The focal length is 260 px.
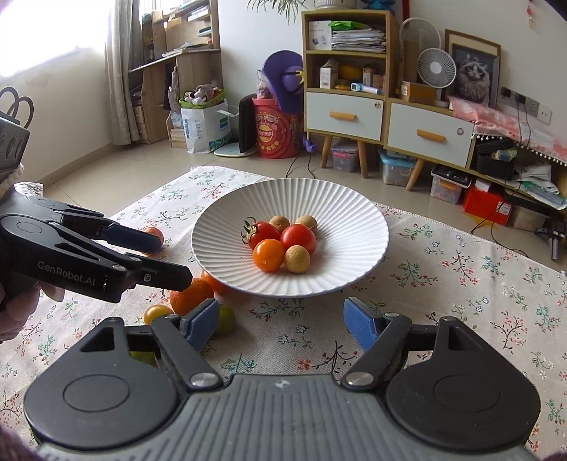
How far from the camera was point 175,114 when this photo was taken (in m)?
1.599

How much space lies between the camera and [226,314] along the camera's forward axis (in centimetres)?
21.5

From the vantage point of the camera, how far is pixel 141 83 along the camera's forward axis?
5.640ft

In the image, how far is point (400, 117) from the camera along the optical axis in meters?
0.910

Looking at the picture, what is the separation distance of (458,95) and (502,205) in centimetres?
53.6

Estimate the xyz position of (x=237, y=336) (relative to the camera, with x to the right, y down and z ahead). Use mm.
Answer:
(-39, 83, 219)

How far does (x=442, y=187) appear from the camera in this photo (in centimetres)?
99.1

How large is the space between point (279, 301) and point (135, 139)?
89.89 inches

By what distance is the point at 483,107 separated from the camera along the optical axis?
740 mm

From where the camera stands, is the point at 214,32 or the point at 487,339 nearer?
the point at 487,339

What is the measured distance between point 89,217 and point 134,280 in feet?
0.299

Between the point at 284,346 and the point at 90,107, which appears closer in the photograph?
the point at 284,346

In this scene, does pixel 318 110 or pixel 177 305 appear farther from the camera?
pixel 318 110

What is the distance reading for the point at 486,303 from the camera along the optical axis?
0.726ft

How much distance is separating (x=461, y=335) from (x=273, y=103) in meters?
1.380

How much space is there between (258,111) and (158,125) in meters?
1.153

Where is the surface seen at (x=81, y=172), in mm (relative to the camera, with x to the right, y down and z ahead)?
(-1646, -568, 1664)

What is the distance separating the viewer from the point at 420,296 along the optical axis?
24.3 centimetres

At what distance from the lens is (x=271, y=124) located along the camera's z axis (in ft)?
4.262

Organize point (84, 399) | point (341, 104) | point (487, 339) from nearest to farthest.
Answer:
point (84, 399) → point (487, 339) → point (341, 104)

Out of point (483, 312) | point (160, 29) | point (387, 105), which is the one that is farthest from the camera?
point (160, 29)

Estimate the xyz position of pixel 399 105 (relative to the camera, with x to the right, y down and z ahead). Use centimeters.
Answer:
(47.4, -54.3, 87.9)

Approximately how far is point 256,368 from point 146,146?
2234 mm
